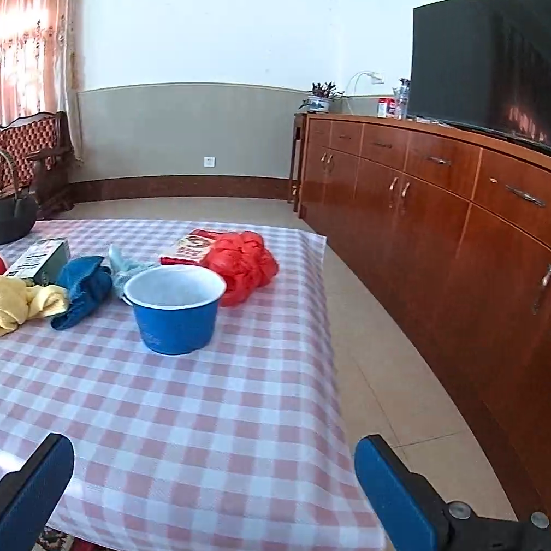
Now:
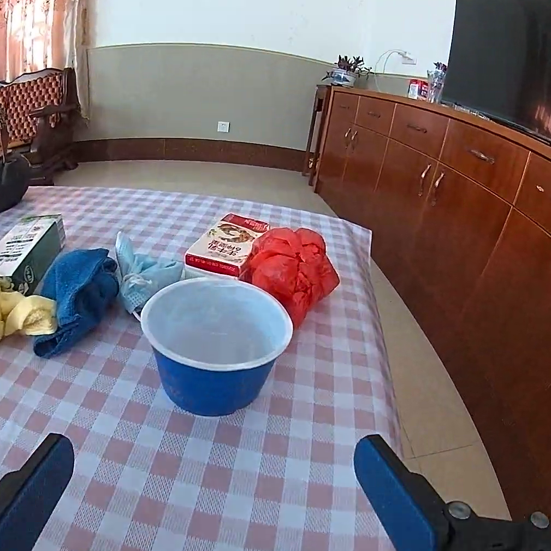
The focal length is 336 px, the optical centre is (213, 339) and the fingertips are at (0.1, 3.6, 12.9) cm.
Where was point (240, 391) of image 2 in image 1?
[188, 325]
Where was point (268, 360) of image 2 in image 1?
[208, 302]
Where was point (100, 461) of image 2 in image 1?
[95, 383]
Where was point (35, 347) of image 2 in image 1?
[52, 322]
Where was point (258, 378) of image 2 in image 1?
[204, 319]
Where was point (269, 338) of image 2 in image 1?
[210, 293]
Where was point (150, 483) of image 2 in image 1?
[129, 393]
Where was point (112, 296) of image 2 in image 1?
[107, 288]
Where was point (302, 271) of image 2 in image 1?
[243, 259]
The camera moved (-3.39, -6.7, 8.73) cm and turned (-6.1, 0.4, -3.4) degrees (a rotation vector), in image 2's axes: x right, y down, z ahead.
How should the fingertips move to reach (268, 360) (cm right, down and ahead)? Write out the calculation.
Same point in image 1: (208, 302)
Lens distortion: small
Corrected for the turn = (208, 302) rotated by (6.1, -0.4, 3.4) degrees = (209, 265)
Disparity in y = 265 − 360 = -95 px
Pixels from centre = 265 − 339 = -74 px
Depth = (focal length × move down − pixels from centre × move ahead) ÷ disparity = (336 × (-6.7) − (-74) × 8.73) ÷ (-95) = (-2251.2 − (-646.02)) ÷ (-95) = -1605.18 ÷ (-95) = 16.9 cm
Right of the camera = (x − centre x) × depth ÷ focal length = (268 − 213) × 16.9 ÷ 336 = 2.8 cm
Down from the camera = (y − centre y) × depth ÷ focal length = (360 − 339) × 16.9 ÷ 336 = 1.1 cm
From the fingertips = (right, down, depth) − fingertips = (2.8, 1.1, 16.9) − (0.1, 3.6, 12.9) = (2.7, -2.5, 4.0) cm
Between the fingers? no
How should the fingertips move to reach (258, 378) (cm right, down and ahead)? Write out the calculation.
Same point in image 1: (204, 319)
Lens distortion: small
Corrected for the turn = (204, 319) rotated by (6.1, -0.4, 3.4) degrees = (204, 282)
Disparity in y = 282 − 378 = -96 px
Pixels from centre = 282 − 339 = -57 px
Depth = (focal length × move down − pixels from centre × move ahead) ÷ disparity = (336 × (-6.7) − (-57) × 8.73) ÷ (-96) = (-2251.2 − (-497.61)) ÷ (-96) = -1753.59 ÷ (-96) = 18.3 cm
Right of the camera = (x − centre x) × depth ÷ focal length = (258 − 213) × 18.3 ÷ 336 = 2.5 cm
Down from the camera = (y − centre y) × depth ÷ focal length = (378 − 339) × 18.3 ÷ 336 = 2.1 cm
From the fingertips = (right, down, depth) − fingertips = (2.5, 2.1, 18.3) − (0.1, 3.6, 12.9) = (2.4, -1.5, 5.4) cm
Between the fingers? no
